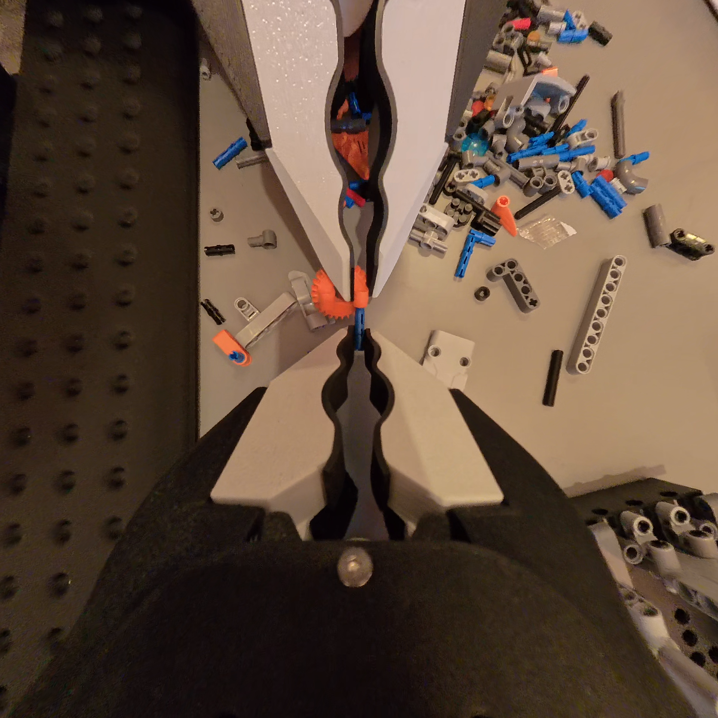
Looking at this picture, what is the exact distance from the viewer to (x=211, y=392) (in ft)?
0.55

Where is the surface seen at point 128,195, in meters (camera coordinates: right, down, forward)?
(-0.124, -0.088, 0.161)

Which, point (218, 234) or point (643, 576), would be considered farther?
point (218, 234)

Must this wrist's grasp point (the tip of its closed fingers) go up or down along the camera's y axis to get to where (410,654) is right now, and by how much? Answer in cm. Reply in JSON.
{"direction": "down", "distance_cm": 5.5}

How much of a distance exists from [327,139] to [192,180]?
4.83 inches

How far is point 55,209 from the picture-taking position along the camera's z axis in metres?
0.16

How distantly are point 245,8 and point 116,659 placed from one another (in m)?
0.14

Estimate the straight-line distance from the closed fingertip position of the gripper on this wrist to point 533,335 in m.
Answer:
0.10

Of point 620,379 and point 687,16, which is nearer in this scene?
point 620,379

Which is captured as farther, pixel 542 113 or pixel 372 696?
pixel 542 113

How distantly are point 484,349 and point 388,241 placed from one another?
0.09 meters

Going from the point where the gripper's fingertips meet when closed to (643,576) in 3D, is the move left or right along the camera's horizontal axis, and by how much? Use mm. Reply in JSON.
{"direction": "right", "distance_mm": 119}

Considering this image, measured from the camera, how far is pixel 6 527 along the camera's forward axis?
137mm

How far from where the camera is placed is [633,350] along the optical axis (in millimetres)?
167

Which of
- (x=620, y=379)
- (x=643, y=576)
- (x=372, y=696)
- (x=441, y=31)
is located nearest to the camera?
(x=372, y=696)

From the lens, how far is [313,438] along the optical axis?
0.08 m

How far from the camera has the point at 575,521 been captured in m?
0.06

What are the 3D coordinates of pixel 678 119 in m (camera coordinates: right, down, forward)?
(0.199, -0.149, 0.188)

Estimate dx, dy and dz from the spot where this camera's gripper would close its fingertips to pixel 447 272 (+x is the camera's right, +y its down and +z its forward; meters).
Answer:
(0.051, -0.036, 0.023)

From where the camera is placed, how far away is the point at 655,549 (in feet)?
0.38

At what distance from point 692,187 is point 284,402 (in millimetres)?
267

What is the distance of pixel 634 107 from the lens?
18.9cm

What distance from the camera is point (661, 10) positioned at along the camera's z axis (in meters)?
0.20

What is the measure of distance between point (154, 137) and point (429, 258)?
168 millimetres

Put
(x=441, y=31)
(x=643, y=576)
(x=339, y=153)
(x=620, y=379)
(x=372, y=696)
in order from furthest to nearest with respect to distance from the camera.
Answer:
1. (x=339, y=153)
2. (x=620, y=379)
3. (x=643, y=576)
4. (x=441, y=31)
5. (x=372, y=696)

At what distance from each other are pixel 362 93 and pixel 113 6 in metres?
0.15

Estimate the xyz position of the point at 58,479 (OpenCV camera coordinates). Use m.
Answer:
(-0.139, 0.056, 0.139)
